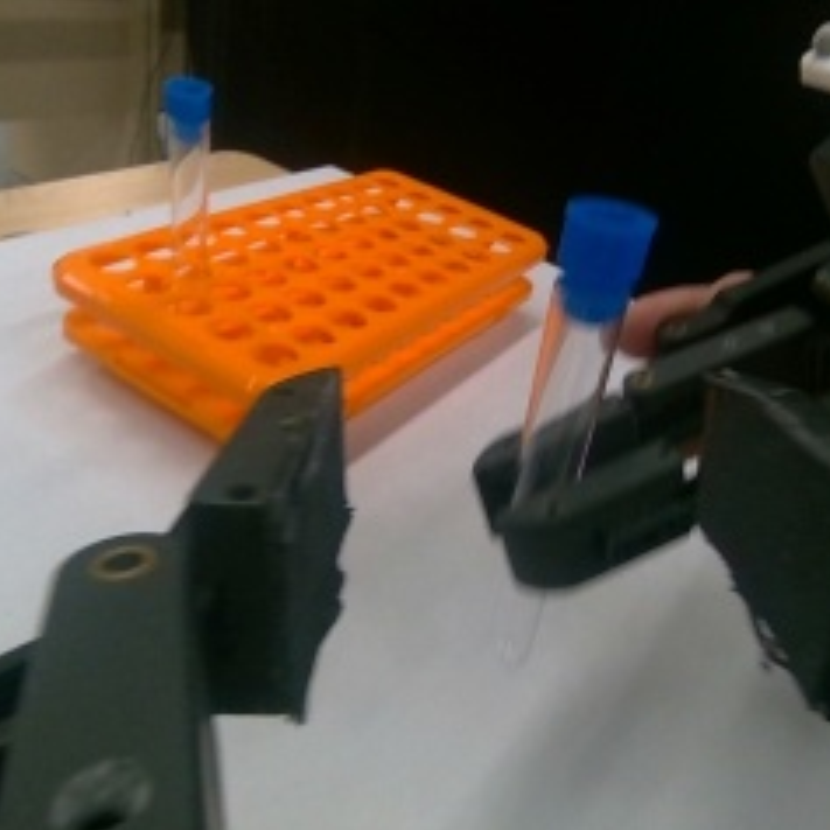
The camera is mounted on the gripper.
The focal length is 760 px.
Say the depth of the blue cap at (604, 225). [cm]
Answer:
13.0 centimeters
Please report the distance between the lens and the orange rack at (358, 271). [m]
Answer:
0.363 meters
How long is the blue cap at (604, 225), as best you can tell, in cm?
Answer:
2.1 centimeters
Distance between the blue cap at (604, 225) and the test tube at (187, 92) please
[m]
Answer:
0.204 meters
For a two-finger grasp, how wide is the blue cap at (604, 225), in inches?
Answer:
0.6 inches
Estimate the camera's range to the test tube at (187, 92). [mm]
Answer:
272 millimeters
